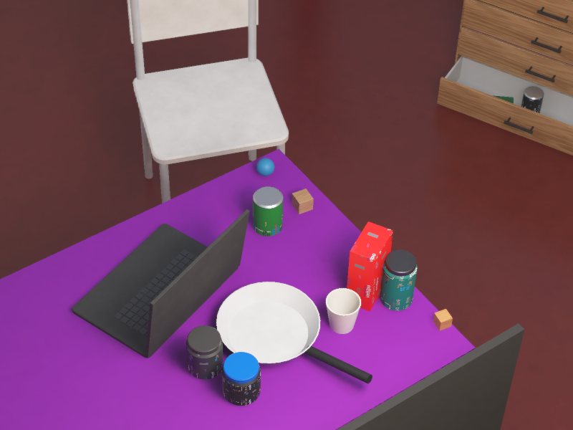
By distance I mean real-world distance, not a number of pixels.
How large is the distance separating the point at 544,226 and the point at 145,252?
5.920 feet

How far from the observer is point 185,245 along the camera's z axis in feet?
10.477

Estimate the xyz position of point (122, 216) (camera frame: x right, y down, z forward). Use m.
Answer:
(-0.566, 0.006, 4.480)

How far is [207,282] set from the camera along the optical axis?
3.020m

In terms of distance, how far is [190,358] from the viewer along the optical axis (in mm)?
2891

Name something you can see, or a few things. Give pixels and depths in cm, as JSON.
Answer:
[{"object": "pan", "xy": [275, 326], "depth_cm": 303.4}, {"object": "jar", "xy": [241, 378], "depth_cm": 281.5}]

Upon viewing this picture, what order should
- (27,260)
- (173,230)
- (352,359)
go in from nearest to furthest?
(352,359), (173,230), (27,260)

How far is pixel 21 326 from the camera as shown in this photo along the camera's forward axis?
9.929ft

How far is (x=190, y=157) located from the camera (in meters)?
4.044

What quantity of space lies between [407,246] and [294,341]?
1.469m

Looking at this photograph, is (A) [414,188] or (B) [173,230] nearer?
(B) [173,230]

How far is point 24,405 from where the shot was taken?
2.873 metres

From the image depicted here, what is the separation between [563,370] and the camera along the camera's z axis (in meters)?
4.059

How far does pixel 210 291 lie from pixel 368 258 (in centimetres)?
39.7

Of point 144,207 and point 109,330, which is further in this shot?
point 144,207

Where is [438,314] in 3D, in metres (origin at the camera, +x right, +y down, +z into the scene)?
(0.356, 0.234, 3.031)

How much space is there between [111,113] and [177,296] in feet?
6.770

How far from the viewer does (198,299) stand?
3.037 metres
